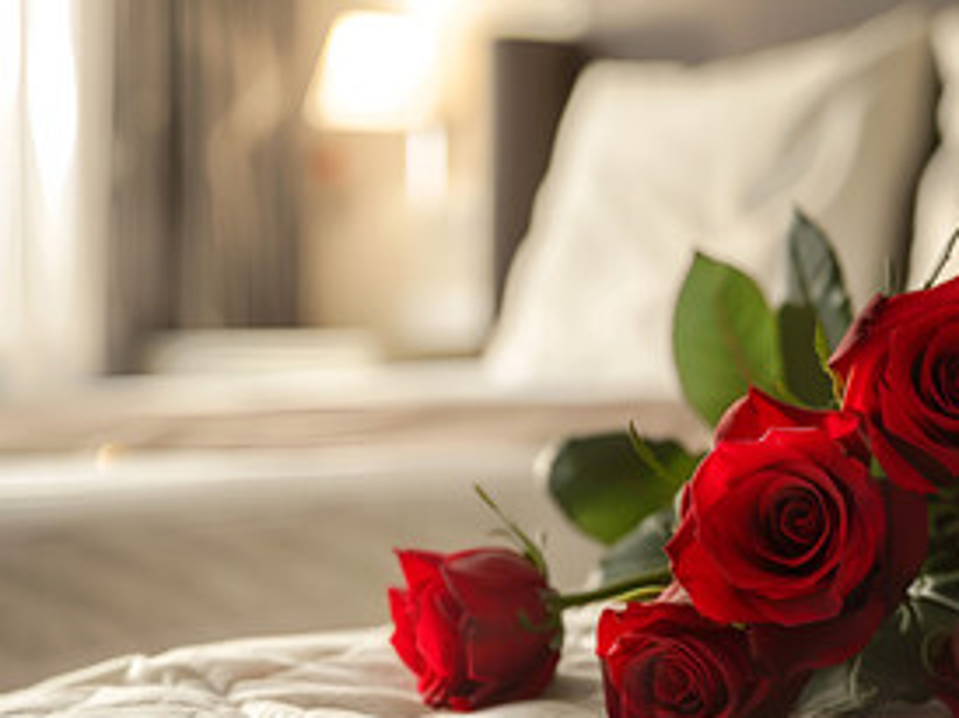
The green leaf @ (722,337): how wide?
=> 1.1 in
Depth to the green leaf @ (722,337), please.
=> 32.3 in
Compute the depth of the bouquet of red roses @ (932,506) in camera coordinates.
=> 29.9 in
